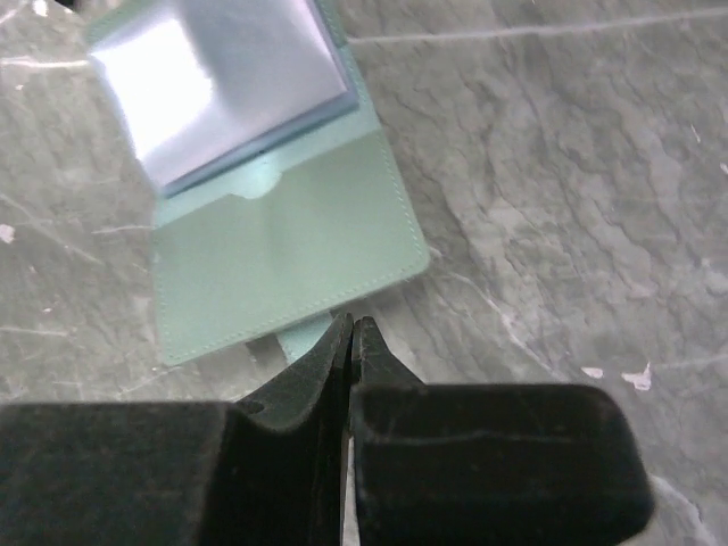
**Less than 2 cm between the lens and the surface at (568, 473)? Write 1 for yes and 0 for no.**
0

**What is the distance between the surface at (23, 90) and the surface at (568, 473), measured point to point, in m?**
0.270 m

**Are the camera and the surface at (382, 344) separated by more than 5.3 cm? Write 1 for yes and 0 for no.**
1

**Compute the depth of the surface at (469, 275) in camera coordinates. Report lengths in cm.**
17.4 cm

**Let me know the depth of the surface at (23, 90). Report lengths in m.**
0.208 m

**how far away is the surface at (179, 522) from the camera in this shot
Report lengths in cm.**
2.9 cm

